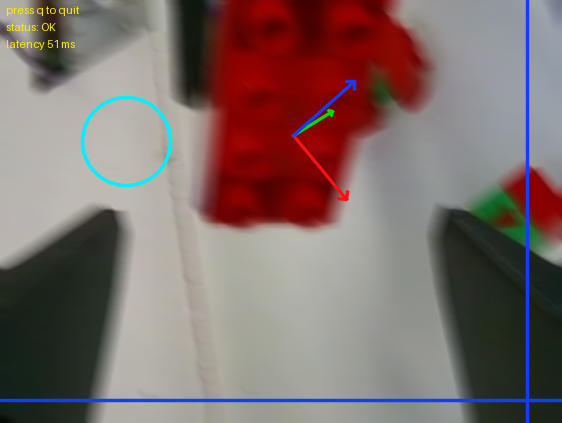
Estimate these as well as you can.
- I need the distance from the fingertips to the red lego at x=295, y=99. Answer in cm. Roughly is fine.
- 3 centimeters
